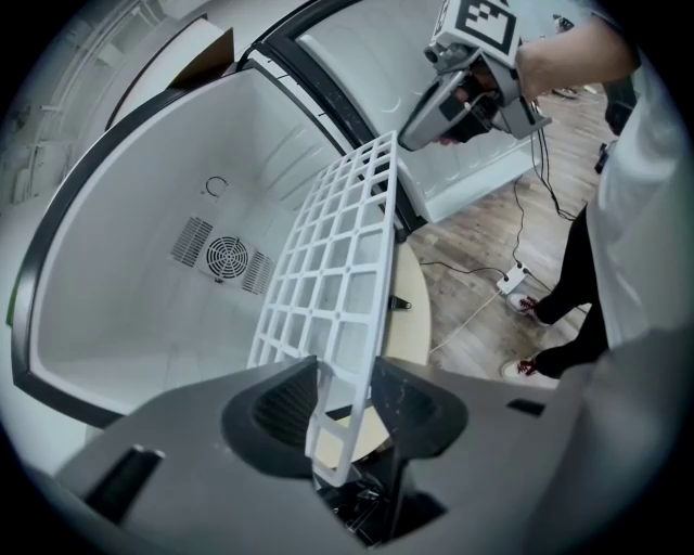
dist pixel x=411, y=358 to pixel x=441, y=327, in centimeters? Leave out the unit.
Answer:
78.2
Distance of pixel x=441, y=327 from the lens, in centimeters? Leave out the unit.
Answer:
91.3
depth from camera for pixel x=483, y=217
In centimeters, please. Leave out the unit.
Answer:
99.3
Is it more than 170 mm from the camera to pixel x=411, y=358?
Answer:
yep
